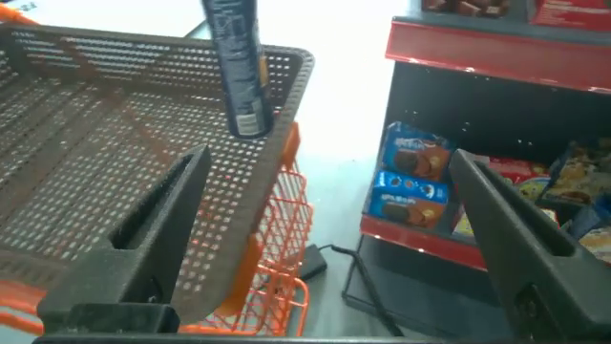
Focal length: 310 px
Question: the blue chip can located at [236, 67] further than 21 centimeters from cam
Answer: Yes

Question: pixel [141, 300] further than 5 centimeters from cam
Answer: Yes

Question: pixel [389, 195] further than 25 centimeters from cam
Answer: Yes

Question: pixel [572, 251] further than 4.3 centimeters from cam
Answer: Yes

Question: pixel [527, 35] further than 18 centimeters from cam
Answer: Yes

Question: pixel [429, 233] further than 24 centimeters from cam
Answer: Yes

